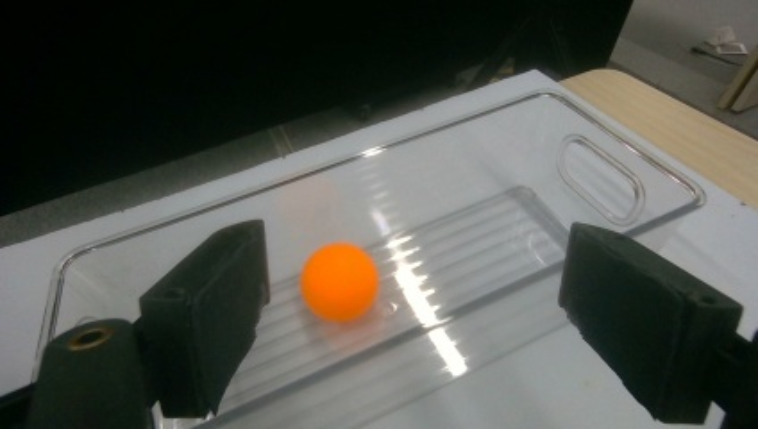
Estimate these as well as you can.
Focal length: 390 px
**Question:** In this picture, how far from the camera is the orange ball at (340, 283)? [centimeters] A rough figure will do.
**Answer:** About 19 cm.

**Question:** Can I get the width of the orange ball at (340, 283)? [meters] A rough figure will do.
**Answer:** About 0.04 m.

